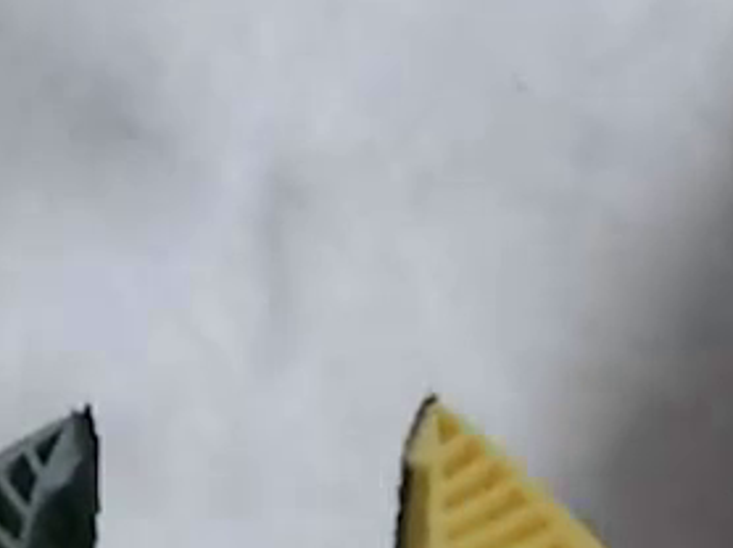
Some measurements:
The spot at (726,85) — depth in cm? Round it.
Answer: approximately 17 cm
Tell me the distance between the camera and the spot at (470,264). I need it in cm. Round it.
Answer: approximately 17 cm
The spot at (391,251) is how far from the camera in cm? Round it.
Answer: approximately 17 cm
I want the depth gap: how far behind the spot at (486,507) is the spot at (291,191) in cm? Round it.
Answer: approximately 5 cm
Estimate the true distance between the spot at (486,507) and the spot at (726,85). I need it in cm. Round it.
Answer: approximately 8 cm
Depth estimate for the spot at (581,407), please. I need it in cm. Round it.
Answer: approximately 18 cm
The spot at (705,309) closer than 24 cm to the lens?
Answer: yes
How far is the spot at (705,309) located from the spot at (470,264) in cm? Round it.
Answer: approximately 3 cm
